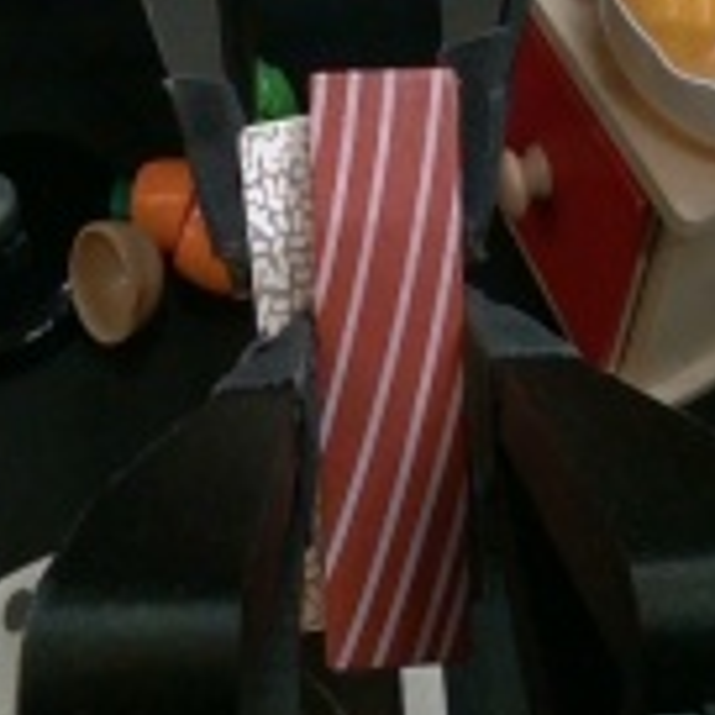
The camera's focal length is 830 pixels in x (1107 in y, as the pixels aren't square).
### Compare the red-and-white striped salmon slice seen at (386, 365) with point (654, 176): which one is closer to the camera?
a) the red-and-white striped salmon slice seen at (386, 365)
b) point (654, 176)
a

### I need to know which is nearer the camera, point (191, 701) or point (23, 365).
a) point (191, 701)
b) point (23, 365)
a

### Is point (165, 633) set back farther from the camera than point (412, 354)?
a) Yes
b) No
b

